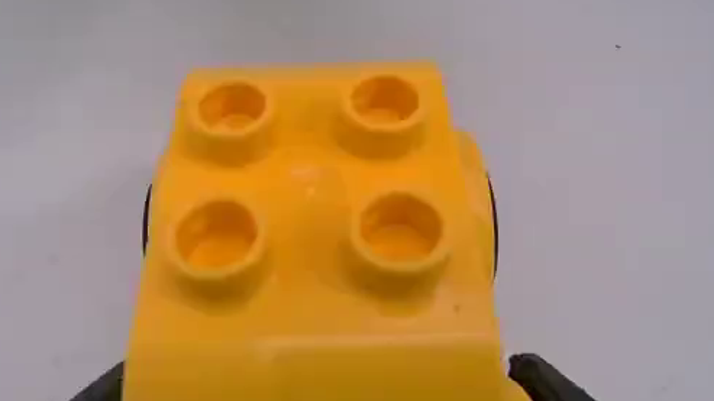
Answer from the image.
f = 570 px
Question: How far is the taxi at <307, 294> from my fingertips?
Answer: 48 millimeters

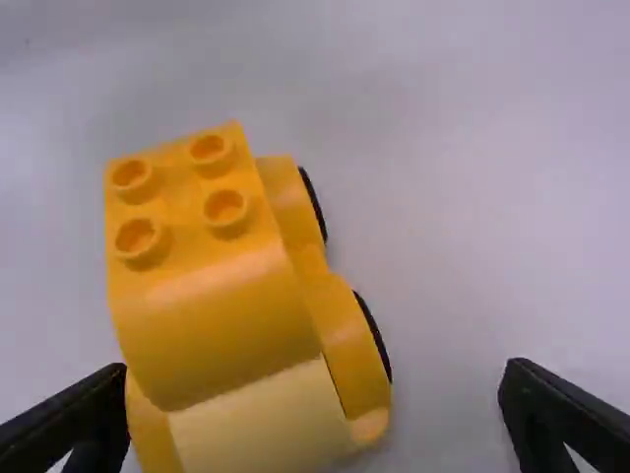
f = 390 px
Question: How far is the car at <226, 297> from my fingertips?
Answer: 40 millimeters

